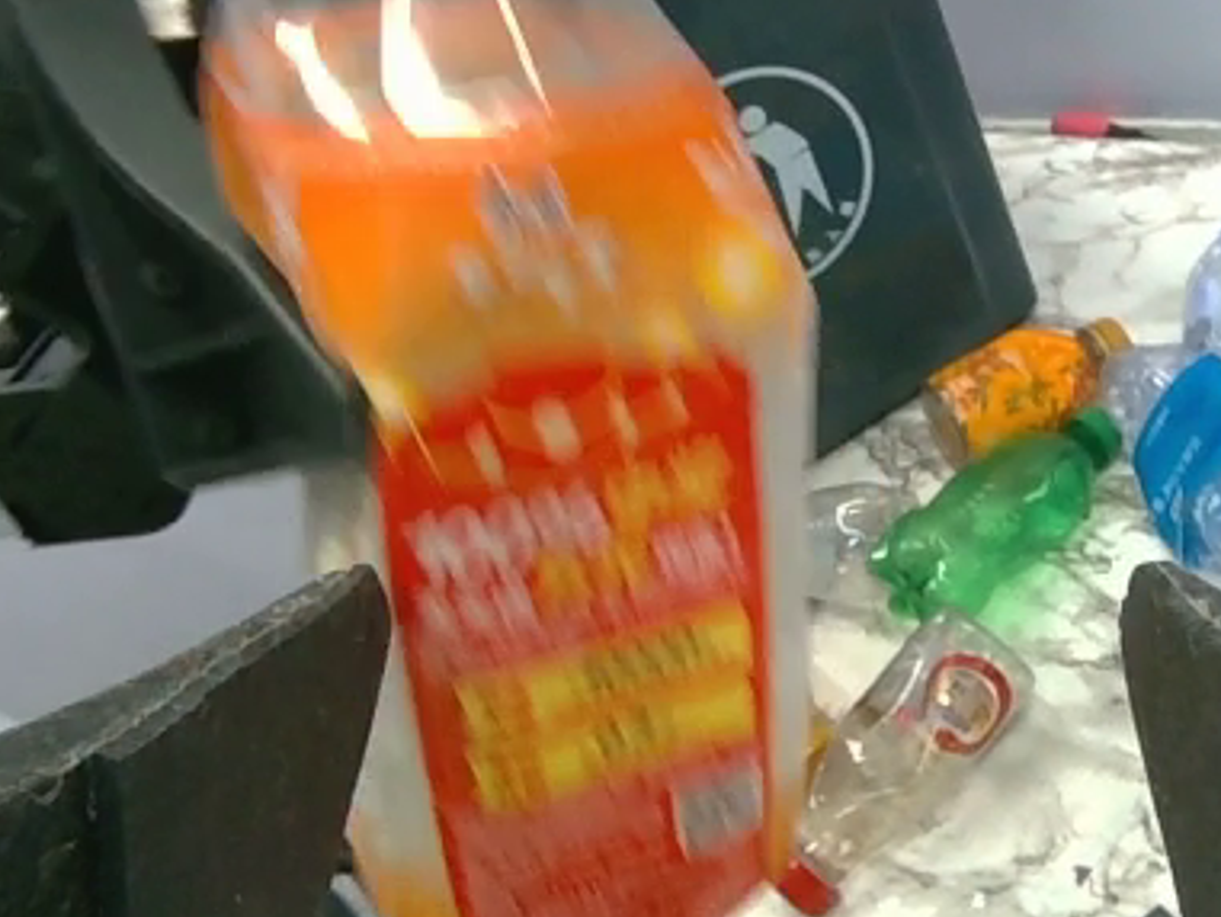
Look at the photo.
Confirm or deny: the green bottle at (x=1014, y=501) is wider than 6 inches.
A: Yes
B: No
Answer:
B
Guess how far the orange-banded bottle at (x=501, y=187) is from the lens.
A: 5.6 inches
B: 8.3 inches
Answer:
A
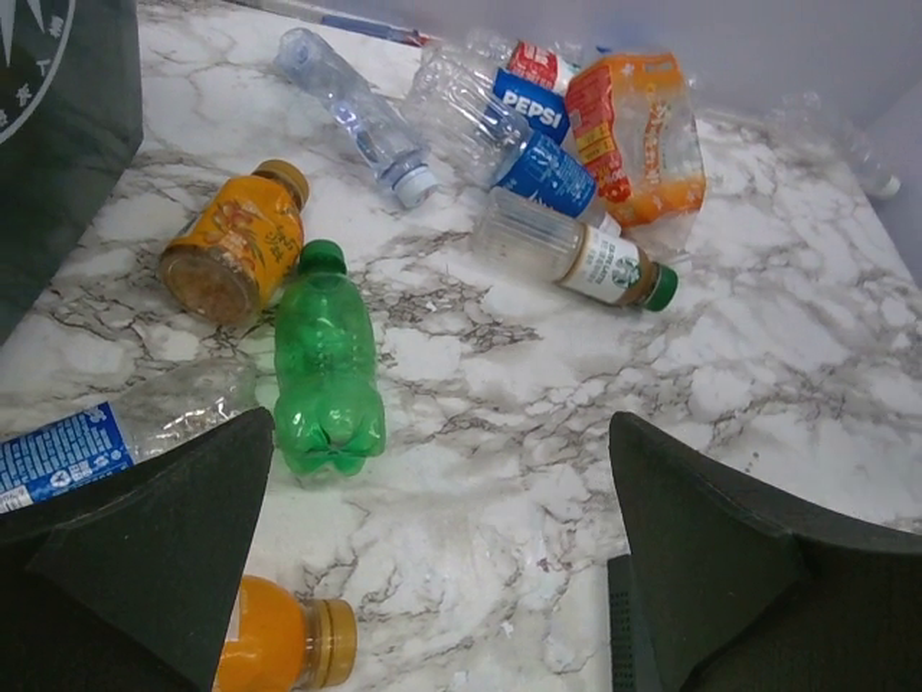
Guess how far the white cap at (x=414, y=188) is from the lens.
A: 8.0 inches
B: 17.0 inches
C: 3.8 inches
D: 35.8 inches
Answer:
B
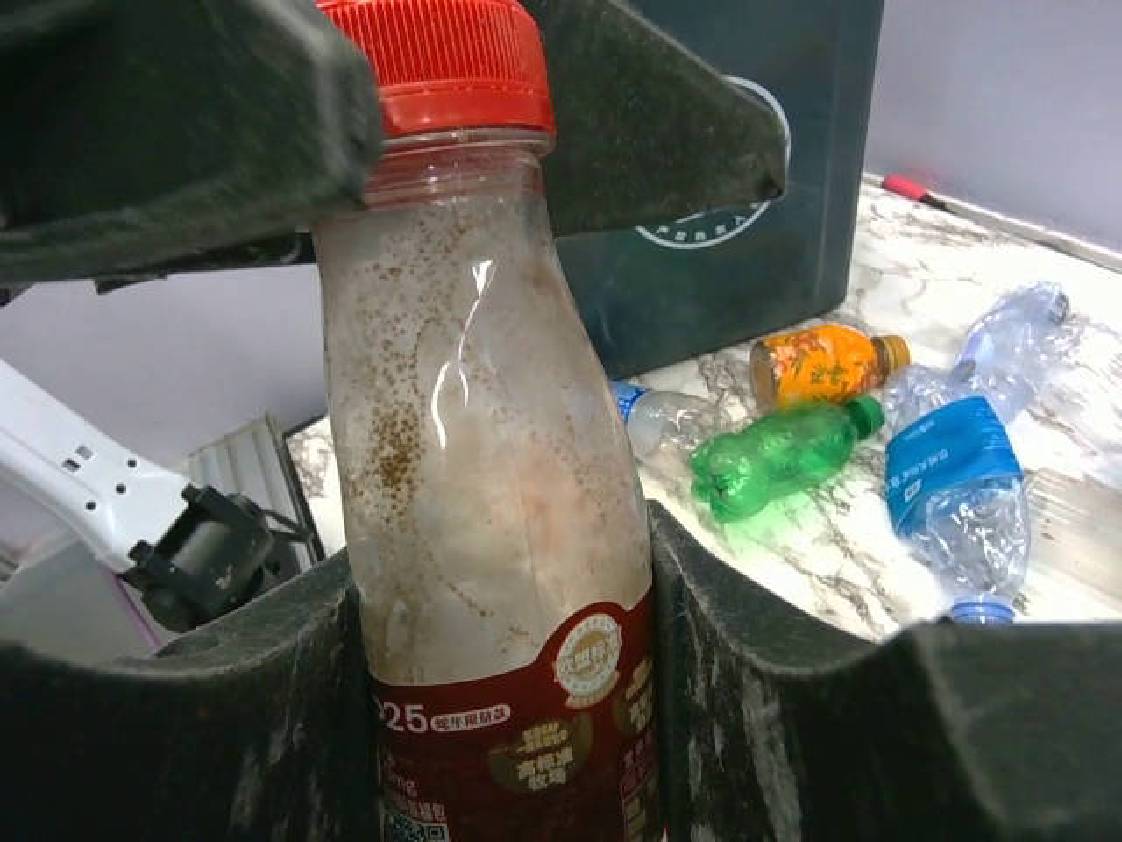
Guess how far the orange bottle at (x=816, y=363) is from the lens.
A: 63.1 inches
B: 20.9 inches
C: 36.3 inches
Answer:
B
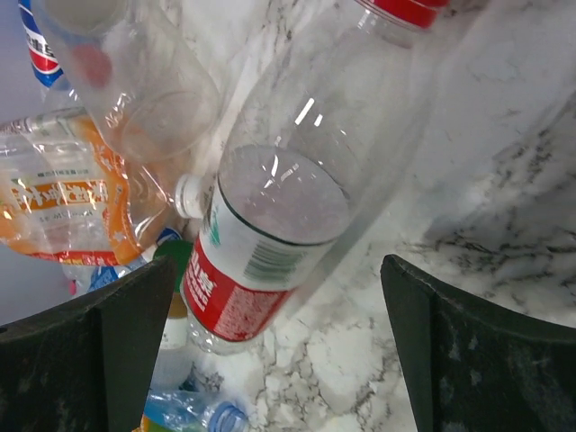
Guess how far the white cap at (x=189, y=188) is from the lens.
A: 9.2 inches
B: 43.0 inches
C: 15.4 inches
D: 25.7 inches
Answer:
A
